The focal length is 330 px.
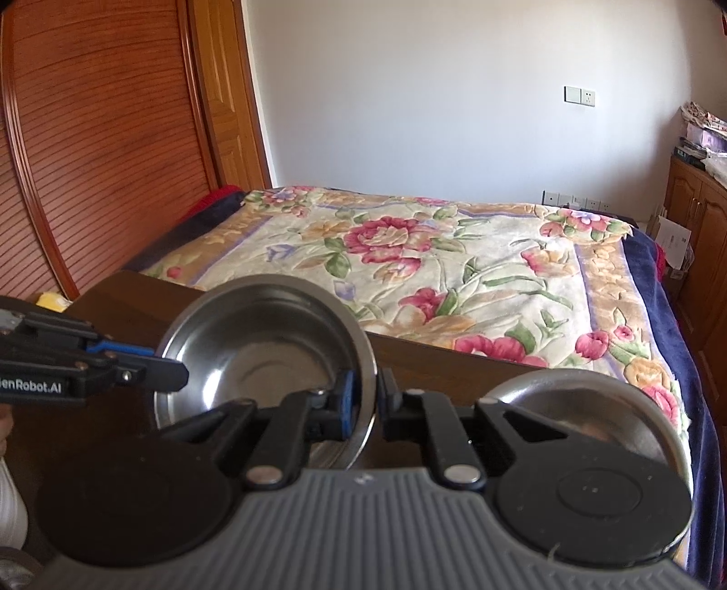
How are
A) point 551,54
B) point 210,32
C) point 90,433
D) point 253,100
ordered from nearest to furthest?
point 90,433 < point 551,54 < point 210,32 < point 253,100

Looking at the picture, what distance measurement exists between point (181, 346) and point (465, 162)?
1.874 meters

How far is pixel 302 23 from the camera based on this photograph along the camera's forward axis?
4.982 ft

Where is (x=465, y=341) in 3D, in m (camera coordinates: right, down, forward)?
(0.190, 0.083, 0.615)

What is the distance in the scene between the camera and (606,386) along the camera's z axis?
0.473 feet

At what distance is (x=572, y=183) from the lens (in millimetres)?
1523

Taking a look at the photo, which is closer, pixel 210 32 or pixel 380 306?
pixel 380 306

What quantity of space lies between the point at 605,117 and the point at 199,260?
1952 mm

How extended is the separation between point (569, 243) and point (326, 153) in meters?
1.641

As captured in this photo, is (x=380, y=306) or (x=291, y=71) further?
(x=291, y=71)

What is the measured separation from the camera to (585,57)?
3.575ft

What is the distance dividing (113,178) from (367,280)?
33.71 inches

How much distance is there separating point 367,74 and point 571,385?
1.977 meters

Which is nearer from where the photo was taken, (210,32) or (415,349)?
(415,349)

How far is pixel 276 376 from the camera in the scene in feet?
0.563

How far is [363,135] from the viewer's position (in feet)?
6.109

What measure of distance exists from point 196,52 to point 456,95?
129.3 centimetres

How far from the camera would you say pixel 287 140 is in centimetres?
206.2

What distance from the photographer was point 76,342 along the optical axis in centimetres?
14.5

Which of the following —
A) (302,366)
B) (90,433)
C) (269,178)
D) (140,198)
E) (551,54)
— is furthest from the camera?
(269,178)

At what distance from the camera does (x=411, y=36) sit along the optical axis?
1395 millimetres

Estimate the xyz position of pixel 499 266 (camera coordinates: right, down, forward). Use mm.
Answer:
(340, -81, 806)

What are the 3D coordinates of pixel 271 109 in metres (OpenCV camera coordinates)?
(-0.635, -1.278, 1.963)
